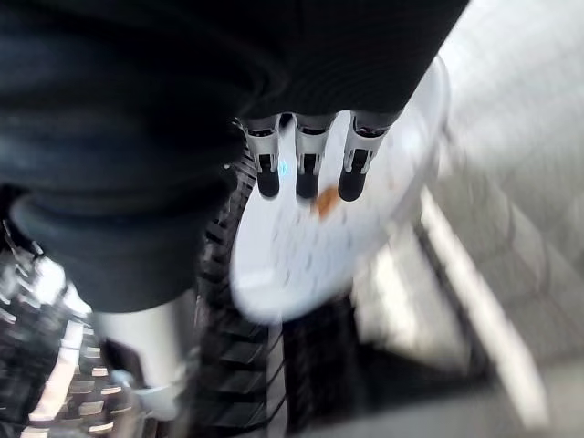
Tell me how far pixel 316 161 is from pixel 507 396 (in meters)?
0.189

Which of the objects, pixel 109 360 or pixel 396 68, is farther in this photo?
pixel 109 360

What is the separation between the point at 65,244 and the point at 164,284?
32 millimetres

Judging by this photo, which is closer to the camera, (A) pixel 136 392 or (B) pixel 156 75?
(B) pixel 156 75

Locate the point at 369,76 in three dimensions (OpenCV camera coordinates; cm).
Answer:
(2.4, -4.1, 7.6)

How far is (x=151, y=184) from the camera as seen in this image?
6.7 centimetres

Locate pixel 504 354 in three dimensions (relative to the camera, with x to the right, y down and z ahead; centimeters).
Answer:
(14.9, 8.0, 19.1)

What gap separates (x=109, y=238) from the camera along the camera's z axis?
0.075 m

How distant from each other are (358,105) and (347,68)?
0.70 inches

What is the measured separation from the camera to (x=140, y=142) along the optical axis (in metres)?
0.060

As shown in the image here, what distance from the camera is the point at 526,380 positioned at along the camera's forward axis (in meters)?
0.178

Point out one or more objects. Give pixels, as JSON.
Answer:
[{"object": "plate", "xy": [338, 229]}]

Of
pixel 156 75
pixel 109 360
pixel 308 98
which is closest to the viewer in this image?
pixel 156 75

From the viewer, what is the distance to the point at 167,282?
97 millimetres

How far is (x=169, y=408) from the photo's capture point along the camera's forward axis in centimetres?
13.9

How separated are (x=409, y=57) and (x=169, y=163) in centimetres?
6.2

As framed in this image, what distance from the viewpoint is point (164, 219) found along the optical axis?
0.077 metres

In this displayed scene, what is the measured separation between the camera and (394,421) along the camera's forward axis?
0.213 m
